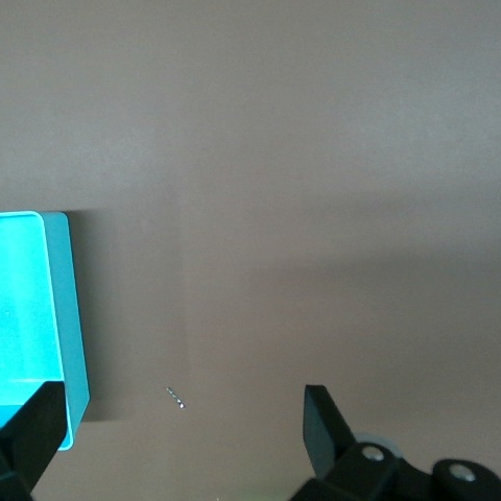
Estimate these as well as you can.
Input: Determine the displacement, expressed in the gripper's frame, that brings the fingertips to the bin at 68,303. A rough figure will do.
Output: 19 centimeters left, 4 centimeters down and 40 centimeters forward
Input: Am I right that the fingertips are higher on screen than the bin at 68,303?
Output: no
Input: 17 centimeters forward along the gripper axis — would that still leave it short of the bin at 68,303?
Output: yes
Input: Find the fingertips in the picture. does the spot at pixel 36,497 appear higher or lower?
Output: lower
